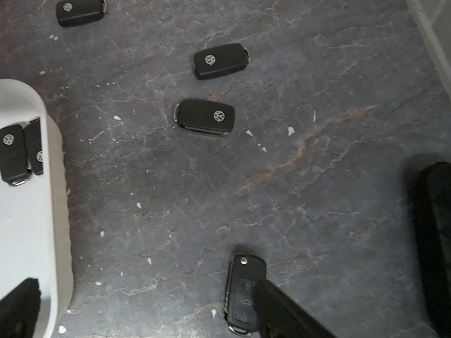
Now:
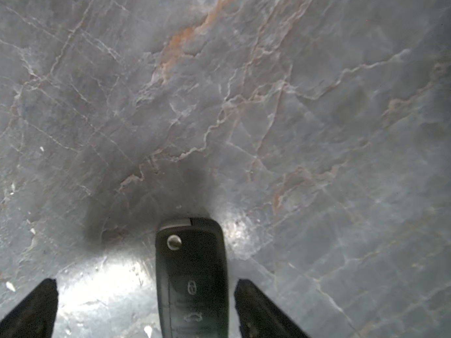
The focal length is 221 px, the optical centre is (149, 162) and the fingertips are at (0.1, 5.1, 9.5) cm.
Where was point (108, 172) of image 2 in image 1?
[213, 220]
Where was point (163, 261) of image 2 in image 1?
[236, 269]
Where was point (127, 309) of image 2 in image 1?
[205, 295]
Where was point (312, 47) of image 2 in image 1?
[315, 197]
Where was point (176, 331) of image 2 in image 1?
[235, 308]
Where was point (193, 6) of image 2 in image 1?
[266, 165]
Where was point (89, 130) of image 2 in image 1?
[210, 199]
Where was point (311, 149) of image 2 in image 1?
[311, 242]
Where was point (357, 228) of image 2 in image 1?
[332, 291]
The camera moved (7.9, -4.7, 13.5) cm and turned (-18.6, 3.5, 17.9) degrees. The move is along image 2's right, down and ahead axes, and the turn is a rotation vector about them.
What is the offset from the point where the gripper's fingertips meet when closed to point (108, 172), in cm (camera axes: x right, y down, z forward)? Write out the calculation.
Same point in image 1: (213, 220)
Lens distortion: small
Without the rotation = (213, 220) rotated by (18.6, -3.5, -17.9) degrees = (201, 128)
Parallax in x = 201 − 108 = 93 px
Pixels from centre = 201 − 149 = 52 px
Depth = (focal length × move right − pixels from centre × move ahead) ÷ parallax = (221 × 7.9 − 52 × 13.5) ÷ 93 = (1745.9 − 702) ÷ 93 = 1043.9 ÷ 93 = 11.2 cm
Right of the camera = (x − centre x) × depth ÷ focal length = (108 − 149) × 11.2 ÷ 221 = -2.1 cm
Down from the camera = (y − centre y) × depth ÷ focal length = (172 − 162) × 11.2 ÷ 221 = 0.5 cm
Offset = (right, down, depth) − fingertips = (-2.1, 0.5, 11.2) − (0.1, 5.1, 9.5) = (-2.2, -4.6, 1.7) cm
If I closed now, would that point be between the fingertips? no
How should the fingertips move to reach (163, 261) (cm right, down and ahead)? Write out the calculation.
Same point in image 1: (236, 269)
Lens distortion: small
Without the rotation = (236, 269) rotated by (18.6, -3.5, -17.9) degrees = (230, 164)
Parallax in y = 164 − 261 = -97 px
Pixels from centre = 164 − 162 = 2 px
Depth = (focal length × move down − pixels from centre × move ahead) ÷ parallax = (221 × (-4.7) − 2 × 13.5) ÷ (-97) = (-1038.7 − 27) ÷ (-97) = -1065.7 ÷ (-97) = 11.0 cm
Right of the camera ≈ 0.7 cm
Down from the camera ≈ 4.6 cm
Offset = (right, down, depth) − fingertips = (0.7, 4.6, 11.0) − (0.1, 5.1, 9.5) = (0.6, -0.5, 1.5) cm
If I closed now, would that point be between the fingertips? no
